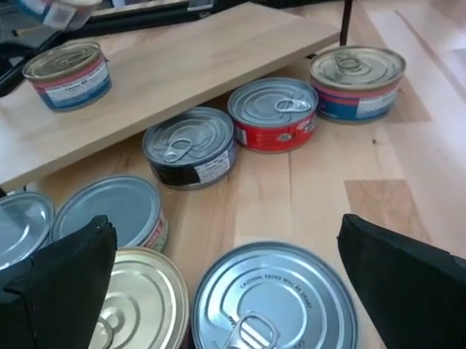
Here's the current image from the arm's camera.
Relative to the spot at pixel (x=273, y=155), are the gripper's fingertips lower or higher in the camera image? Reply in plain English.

The gripper's fingertips are lower in the camera image.

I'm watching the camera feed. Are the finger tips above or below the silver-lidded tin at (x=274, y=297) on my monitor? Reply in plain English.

The finger tips appear above the silver-lidded tin at (x=274, y=297) in the picture.

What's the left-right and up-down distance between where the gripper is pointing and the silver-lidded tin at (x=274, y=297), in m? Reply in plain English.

To face the silver-lidded tin head-on, the hand should translate 0.032 m right and 0.066 m down.

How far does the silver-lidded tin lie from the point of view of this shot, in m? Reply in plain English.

The estimated depth of the silver-lidded tin from the camera is 0.173 m.

